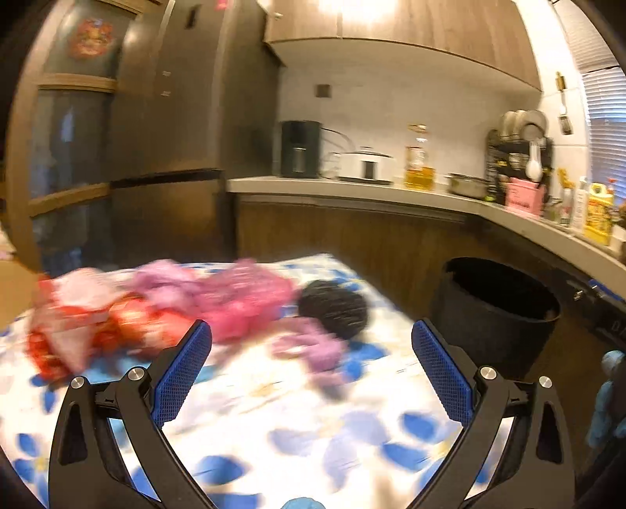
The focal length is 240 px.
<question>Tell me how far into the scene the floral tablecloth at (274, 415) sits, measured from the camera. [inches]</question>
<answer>6.9 in.</answer>
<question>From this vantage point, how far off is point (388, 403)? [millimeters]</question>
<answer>187 mm.</answer>
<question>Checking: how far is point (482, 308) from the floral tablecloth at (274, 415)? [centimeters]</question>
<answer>24.7 cm.</answer>
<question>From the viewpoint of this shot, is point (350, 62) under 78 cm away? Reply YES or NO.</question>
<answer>NO.</answer>
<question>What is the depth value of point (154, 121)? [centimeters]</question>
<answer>72.0 cm.</answer>
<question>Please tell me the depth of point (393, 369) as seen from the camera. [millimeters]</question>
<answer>231 mm.</answer>
